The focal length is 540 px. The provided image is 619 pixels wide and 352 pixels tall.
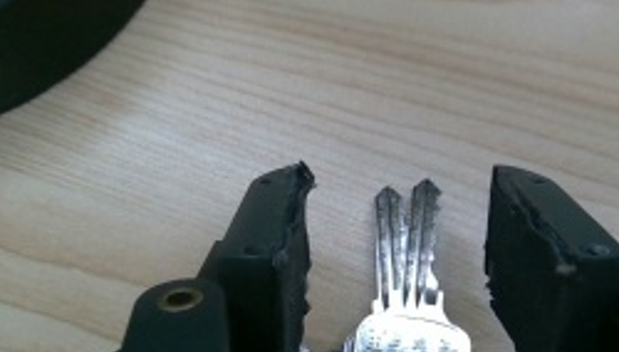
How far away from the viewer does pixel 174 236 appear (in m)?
0.137

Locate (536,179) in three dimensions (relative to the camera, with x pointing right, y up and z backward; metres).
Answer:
(0.039, -0.001, -0.089)

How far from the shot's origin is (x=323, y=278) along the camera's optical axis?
5.07 inches

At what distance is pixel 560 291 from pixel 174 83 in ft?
0.376

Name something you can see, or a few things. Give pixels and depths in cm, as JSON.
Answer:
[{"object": "key", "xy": [409, 350], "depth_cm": 11.2}]

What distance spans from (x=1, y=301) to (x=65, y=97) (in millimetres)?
55

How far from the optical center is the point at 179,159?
0.143m

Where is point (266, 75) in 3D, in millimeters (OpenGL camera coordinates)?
(-11, 27, -148)

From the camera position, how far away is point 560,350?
0.232 feet

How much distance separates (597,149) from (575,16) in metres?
0.040

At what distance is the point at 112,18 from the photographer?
15.2 centimetres

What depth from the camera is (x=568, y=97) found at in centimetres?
13.7

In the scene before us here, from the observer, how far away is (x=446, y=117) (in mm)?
139

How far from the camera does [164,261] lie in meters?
0.135

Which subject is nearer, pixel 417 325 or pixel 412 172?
pixel 417 325

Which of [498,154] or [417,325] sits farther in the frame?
[498,154]

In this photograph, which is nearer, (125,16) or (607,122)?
(607,122)

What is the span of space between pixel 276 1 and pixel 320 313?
0.088 meters
